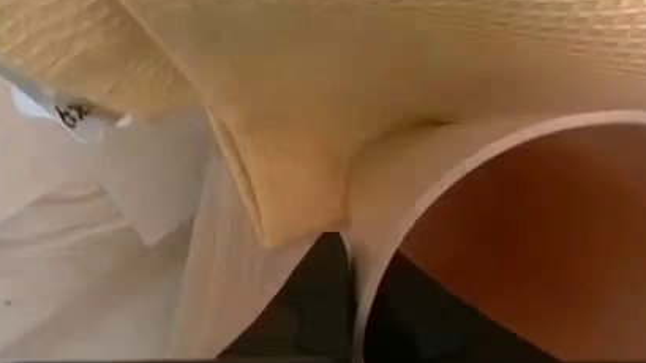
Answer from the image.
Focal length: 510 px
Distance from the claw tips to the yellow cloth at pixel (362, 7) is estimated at 5.1 cm.
